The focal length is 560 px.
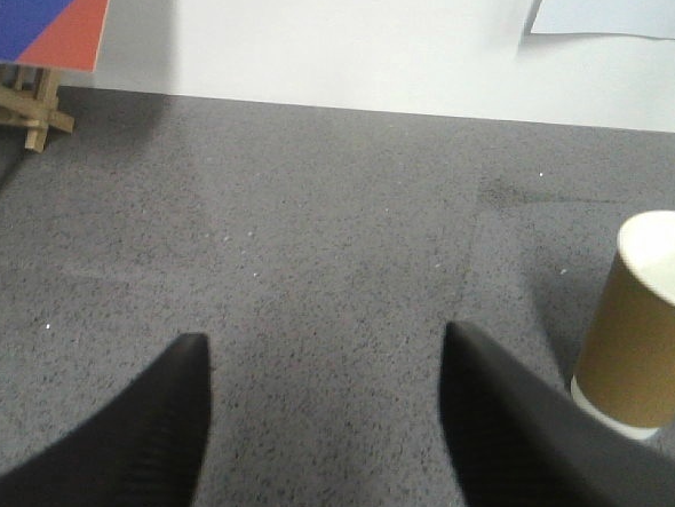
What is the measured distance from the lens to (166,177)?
55.6 centimetres

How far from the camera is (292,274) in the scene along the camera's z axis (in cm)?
46.6

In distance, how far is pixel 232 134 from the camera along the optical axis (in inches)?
24.59

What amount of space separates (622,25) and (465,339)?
0.621m

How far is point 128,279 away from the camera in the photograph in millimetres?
449

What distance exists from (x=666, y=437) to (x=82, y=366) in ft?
1.273

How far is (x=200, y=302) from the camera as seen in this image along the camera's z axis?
43.6cm

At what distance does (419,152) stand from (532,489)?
56.1 centimetres

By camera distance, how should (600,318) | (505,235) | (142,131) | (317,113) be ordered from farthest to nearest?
(317,113)
(142,131)
(505,235)
(600,318)

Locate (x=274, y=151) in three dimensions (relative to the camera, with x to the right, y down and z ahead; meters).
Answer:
(-0.069, -0.111, 0.606)

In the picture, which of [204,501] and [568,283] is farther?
[568,283]

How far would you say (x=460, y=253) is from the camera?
502 mm

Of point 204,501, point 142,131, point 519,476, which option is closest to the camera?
point 519,476

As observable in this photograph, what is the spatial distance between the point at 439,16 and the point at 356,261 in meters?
0.313

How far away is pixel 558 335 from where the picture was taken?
43.9 centimetres

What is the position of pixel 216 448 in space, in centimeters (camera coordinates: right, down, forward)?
(-7.4, 11.8, 35.0)

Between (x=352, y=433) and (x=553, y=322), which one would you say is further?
(x=553, y=322)

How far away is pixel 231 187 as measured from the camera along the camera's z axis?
0.552 metres

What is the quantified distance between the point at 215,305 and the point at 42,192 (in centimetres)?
22.6

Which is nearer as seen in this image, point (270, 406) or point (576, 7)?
point (270, 406)

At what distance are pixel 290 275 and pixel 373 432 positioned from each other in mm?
150

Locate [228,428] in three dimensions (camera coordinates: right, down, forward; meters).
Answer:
(-0.069, 0.110, 0.360)

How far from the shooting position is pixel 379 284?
0.465 meters
